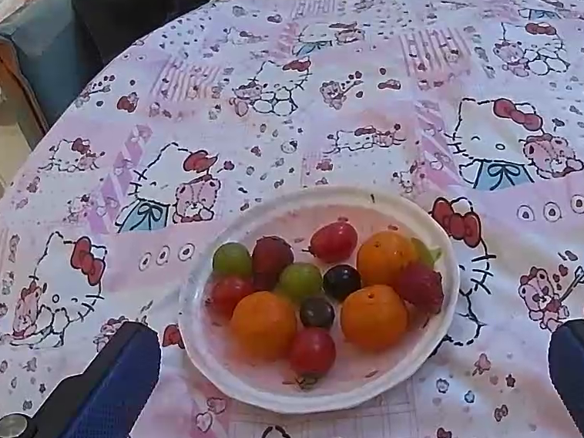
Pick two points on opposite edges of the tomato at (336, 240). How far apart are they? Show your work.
Actual size ≈ 3.7 cm
Opposite edges: (312, 253), (356, 231)
Size in the image = √((356 - 312)² + (253 - 231)²) = 49 px
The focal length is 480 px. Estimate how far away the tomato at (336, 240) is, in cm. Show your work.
Distance = focal length × actual size / size in the image = 480 × 3.7 / 49 = 36.2 cm
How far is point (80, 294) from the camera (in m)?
0.361
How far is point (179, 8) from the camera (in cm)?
104.9
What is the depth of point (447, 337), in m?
0.288
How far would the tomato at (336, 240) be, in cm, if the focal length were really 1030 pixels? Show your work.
Distance = focal length × actual size / size in the image = 1030 × 3.7 / 49 = 77.8 cm
